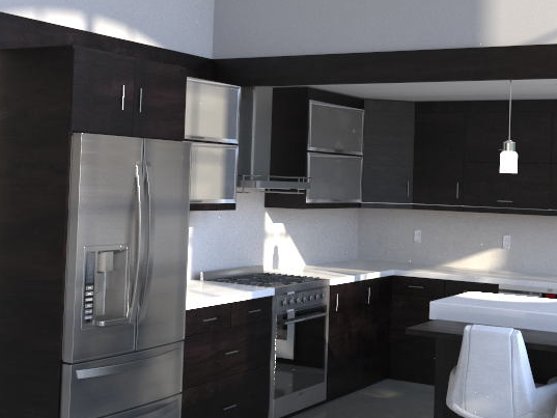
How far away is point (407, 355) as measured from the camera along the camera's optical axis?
739 cm

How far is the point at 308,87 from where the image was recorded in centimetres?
680

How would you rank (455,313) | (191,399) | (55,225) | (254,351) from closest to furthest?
1. (55,225)
2. (455,313)
3. (191,399)
4. (254,351)

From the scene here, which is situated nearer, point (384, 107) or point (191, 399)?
point (191, 399)

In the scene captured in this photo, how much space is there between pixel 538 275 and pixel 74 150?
4.28 metres

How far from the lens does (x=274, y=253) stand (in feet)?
23.5

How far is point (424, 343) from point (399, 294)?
0.44 metres

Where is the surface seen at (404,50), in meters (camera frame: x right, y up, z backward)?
(0.77, 0.97, -5.57)

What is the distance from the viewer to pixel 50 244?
14.7 ft

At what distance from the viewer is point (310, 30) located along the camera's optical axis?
233 inches

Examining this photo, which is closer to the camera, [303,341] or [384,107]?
[303,341]

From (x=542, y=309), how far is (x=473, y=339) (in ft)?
2.24

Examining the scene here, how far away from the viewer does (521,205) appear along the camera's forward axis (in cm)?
721

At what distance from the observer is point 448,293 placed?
7192 millimetres

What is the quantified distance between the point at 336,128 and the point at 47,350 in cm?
338

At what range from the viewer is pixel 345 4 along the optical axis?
5.78 meters

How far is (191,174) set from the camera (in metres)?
5.65

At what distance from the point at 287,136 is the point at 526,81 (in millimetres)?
1843

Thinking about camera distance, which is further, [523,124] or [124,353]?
[523,124]

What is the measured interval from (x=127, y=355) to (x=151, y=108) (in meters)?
1.28

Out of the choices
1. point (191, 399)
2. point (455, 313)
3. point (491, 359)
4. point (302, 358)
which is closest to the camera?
point (491, 359)

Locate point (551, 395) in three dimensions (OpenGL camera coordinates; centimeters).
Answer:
(125, -85, -421)

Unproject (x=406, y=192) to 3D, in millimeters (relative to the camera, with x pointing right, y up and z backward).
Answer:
(1074, 140, -7697)
